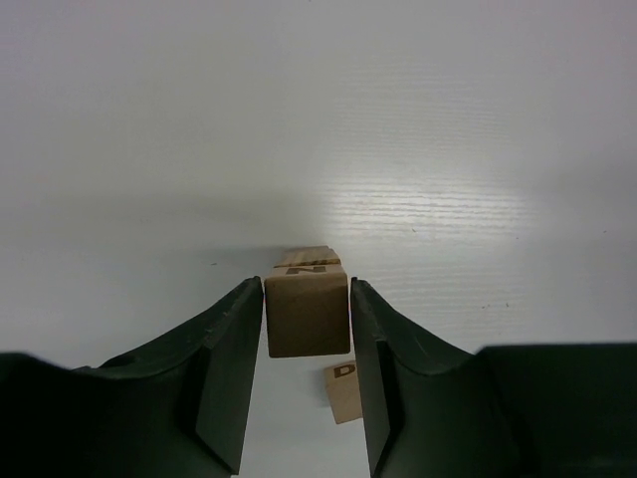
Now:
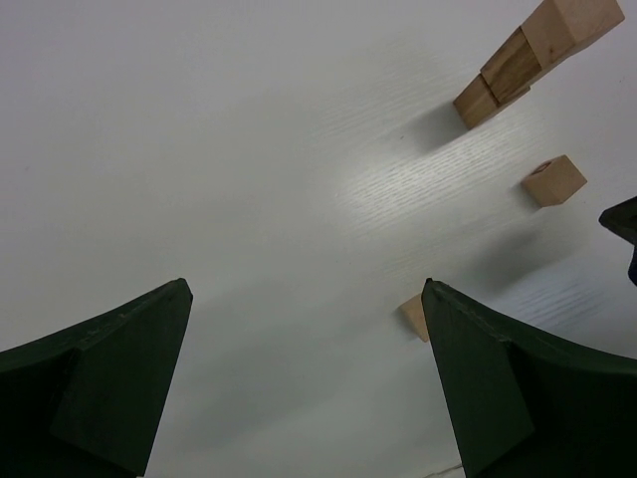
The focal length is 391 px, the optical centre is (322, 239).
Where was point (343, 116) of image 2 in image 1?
[158, 214]
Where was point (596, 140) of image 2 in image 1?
hidden
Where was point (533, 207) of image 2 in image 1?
[325, 402]
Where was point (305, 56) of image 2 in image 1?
[143, 127]
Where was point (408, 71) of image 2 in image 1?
[252, 195]
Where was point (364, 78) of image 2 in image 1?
[199, 181]
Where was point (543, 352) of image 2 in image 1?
on the gripper
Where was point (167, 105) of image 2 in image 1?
out of view
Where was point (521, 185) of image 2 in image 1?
[321, 373]
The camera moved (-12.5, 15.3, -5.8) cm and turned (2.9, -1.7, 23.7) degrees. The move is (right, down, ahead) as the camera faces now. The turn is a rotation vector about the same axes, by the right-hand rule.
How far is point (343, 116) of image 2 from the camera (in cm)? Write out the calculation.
Same point in image 1: (158, 214)
Lens distortion: small
With the camera's turn undone = (158, 214) rotated by (-2.9, 1.7, -23.7) degrees = (179, 298)
Parallax in y = 298 - 116 = 182 px
Pixels from centre = 298 - 239 = 59 px
Depth = (focal length * move down - pixels from centre * move ahead) / parallax = (391 * 15.3 - 59 * (-5.8)) / 182 = (5982.3 - (-342.2)) / 182 = 6324.5 / 182 = 34.8 cm
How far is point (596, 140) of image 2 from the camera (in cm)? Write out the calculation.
Same point in image 1: hidden, so can't triangulate
Estimated depth: about 34.5 cm
